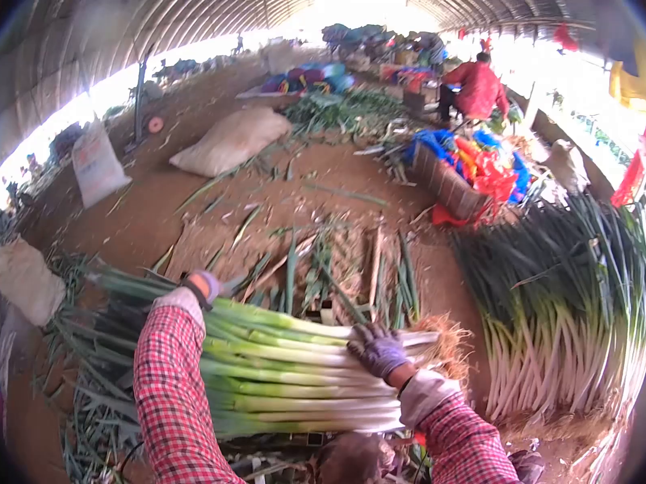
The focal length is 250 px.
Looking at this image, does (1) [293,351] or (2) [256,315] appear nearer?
(1) [293,351]

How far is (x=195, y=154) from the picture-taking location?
2052 millimetres

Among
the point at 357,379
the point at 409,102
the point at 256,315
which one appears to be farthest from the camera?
the point at 409,102

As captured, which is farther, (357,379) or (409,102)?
(409,102)

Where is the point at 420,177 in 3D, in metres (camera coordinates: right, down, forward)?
(0.635, -0.415, 1.488)

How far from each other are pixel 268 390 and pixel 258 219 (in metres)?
1.063

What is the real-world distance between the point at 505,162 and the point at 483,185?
2.264ft

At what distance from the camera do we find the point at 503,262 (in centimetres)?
88.7

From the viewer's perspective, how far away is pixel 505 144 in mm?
1664

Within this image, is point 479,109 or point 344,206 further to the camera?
point 479,109

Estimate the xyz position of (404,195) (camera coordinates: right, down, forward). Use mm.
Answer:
(492, -281, 1421)

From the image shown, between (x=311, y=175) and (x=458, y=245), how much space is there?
0.996 m

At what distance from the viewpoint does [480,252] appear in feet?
3.406

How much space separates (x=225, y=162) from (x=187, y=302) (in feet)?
5.726

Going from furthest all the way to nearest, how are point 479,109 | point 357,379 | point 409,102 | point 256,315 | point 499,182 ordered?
1. point 409,102
2. point 479,109
3. point 499,182
4. point 256,315
5. point 357,379

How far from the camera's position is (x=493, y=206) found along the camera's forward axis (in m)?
1.100

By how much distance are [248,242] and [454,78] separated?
8.059ft

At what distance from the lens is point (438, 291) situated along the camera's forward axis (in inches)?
38.82

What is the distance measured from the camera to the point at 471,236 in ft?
3.749

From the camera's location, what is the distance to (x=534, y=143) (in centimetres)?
179.0

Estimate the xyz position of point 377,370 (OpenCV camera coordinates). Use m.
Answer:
(0.106, 0.250, 0.429)

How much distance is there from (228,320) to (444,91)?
2739mm

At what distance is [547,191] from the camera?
1.252 metres
